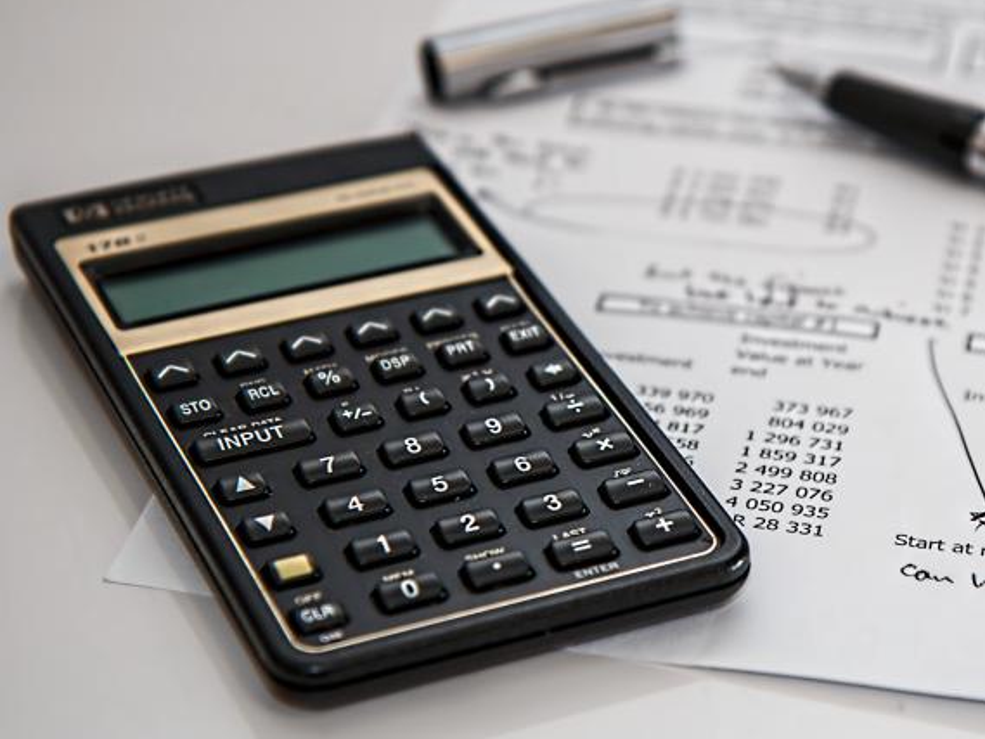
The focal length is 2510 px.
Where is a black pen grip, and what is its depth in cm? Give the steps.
Location: (907, 116)
Opposite edges: (828, 87), (968, 139)
Span in pixels = √((968 - 828)² + (139 - 87)²) = 149 px
Actual span ≈ 3.2 cm
Depth = focal length × actual span / span in pixels = 2510 × 3.2 / 149 = 53.9 cm
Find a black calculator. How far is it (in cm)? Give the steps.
Location: (374, 416)
Opposite edges: (37, 203), (675, 613)
Span in pixels = √((675 - 37)² + (613 - 203)²) = 758 px
Actual span ≈ 13.1 cm
Depth = focal length × actual span / span in pixels = 2510 × 13.1 / 758 = 43.4 cm
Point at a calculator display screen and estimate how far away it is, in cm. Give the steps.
Location: (281, 267)
Opposite edges: (104, 298), (457, 232)
Span in pixels = √((457 - 104)² + (298 - 232)²) = 359 px
Actual span ≈ 6.7 cm
Depth = focal length × actual span / span in pixels = 2510 × 6.7 / 359 = 46.8 cm
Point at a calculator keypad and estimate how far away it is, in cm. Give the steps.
Location: (414, 462)
Opposite edges: (160, 411), (705, 530)
Span in pixels = √((705 - 160)² + (530 - 411)²) = 558 px
Actual span ≈ 9.4 cm
Depth = focal length × actual span / span in pixels = 2510 × 9.4 / 558 = 42.3 cm
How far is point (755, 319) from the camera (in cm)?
48.3
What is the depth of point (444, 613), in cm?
39.8
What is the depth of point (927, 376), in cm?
46.8
